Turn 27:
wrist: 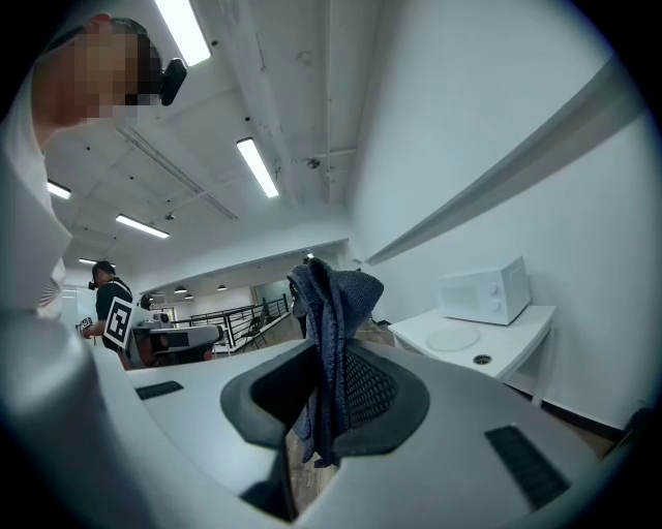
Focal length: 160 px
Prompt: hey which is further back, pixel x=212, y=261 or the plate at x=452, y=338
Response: pixel x=212, y=261

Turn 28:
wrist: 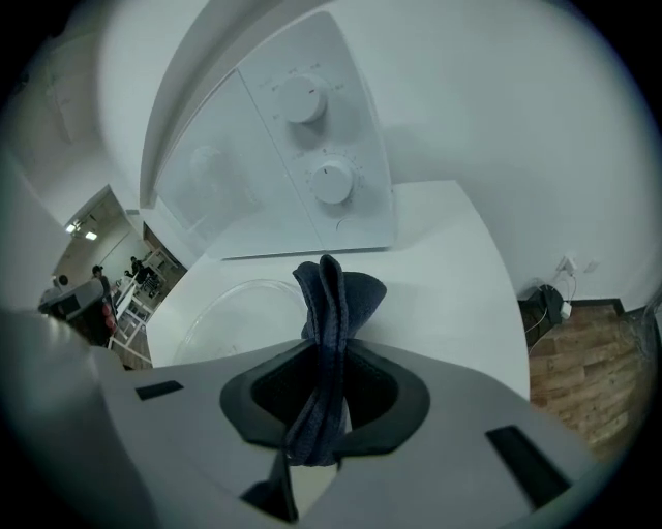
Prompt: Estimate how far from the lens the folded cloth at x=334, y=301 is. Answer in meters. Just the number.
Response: 0.10

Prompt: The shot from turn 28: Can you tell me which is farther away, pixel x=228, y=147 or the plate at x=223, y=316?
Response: plate at x=223, y=316

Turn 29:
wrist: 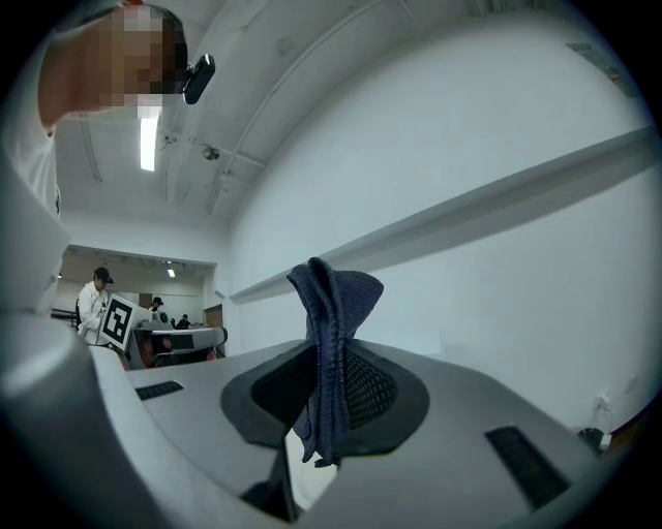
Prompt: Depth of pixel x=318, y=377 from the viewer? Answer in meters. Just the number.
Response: 0.09

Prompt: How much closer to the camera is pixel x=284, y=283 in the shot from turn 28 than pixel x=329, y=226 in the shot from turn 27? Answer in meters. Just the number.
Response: 3.54

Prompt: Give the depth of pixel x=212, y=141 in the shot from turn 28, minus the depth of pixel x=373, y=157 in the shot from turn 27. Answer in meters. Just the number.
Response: -1.65

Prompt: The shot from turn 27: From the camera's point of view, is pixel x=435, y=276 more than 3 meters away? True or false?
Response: false

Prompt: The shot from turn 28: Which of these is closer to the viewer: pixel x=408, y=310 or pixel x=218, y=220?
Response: pixel x=408, y=310

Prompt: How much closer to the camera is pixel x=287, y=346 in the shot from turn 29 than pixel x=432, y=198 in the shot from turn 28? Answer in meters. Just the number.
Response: 0.18

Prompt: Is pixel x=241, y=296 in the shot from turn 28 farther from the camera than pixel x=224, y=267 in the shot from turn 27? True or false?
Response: false

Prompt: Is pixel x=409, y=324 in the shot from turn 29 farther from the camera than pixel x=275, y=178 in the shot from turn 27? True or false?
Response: false

